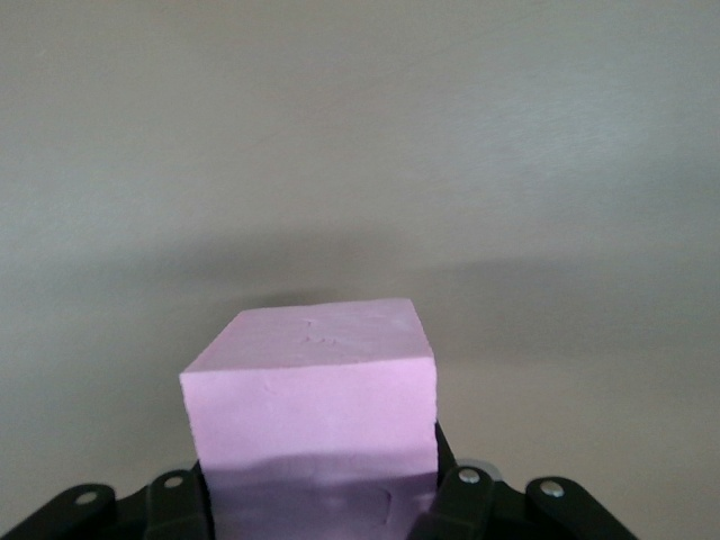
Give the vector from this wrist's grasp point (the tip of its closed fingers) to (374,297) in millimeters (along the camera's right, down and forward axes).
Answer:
(18, -43, 112)

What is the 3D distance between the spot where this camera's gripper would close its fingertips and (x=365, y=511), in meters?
0.048

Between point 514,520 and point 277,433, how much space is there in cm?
6.1

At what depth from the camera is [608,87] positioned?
25.1 centimetres

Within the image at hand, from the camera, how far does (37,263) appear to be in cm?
27.7

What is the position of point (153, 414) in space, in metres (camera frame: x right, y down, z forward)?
(-0.141, 0.096, 0.292)

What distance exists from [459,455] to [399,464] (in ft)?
0.649

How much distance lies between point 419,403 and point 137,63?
0.854ft

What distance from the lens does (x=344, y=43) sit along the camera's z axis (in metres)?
0.251

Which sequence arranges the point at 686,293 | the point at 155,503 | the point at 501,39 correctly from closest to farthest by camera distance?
the point at 155,503, the point at 501,39, the point at 686,293

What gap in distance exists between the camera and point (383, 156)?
0.261 metres

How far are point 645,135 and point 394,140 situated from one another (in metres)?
0.148

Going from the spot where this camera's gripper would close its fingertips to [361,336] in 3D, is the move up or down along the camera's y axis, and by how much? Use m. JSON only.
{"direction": "up", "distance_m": 0.041}

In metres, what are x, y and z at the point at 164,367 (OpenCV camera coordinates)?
(-0.131, 0.063, 0.286)

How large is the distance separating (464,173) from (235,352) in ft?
0.622

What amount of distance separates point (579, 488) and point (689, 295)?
22.5 centimetres

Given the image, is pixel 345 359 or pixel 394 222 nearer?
pixel 345 359

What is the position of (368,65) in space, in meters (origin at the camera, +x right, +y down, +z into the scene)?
(0.003, -0.120, 0.253)

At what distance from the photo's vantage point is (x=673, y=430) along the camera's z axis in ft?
0.929

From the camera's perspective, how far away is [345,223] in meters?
0.268

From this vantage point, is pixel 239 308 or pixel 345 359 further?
pixel 239 308

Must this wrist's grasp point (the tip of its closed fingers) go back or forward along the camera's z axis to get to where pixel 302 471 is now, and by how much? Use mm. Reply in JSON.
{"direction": "back", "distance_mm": 50}

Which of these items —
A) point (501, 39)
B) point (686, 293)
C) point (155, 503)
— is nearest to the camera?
point (155, 503)

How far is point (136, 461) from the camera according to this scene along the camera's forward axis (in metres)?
0.297

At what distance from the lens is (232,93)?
0.845 feet

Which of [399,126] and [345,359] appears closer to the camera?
[345,359]

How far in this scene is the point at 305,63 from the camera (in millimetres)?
254
